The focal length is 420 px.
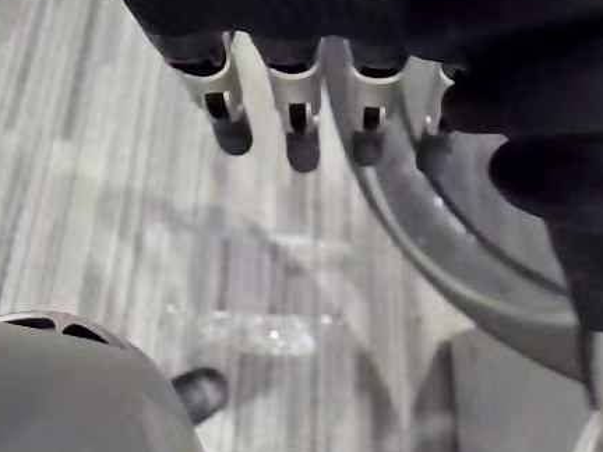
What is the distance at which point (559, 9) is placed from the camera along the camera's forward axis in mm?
44

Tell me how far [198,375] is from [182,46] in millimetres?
503

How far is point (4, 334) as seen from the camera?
4.97 inches

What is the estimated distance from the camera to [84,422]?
0.380 ft

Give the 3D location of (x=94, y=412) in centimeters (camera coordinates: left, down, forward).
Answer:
(5.9, 5.3, 12.1)

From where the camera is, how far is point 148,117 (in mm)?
657

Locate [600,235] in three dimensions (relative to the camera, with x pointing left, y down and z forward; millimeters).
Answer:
(-54, 2, 73)

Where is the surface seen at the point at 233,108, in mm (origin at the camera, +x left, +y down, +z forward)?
(22, -38, 142)

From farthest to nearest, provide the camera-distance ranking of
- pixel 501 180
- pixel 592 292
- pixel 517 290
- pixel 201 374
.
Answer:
pixel 201 374 → pixel 517 290 → pixel 592 292 → pixel 501 180

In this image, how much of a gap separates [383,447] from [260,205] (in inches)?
15.24

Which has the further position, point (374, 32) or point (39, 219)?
point (39, 219)

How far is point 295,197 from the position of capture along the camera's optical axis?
2.163 feet

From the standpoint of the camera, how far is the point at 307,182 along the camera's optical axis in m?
0.674

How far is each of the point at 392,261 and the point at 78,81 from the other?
53.6 centimetres

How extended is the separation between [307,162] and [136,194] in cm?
49.4

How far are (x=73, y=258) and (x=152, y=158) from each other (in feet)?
0.578

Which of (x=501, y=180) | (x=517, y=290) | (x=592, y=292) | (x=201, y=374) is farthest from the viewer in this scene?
(x=201, y=374)

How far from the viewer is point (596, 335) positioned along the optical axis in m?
0.096

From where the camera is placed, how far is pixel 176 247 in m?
0.593

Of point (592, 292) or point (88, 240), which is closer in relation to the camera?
point (592, 292)

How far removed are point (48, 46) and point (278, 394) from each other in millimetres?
603

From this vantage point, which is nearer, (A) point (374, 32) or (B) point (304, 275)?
(A) point (374, 32)

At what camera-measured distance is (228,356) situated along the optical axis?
1.817ft
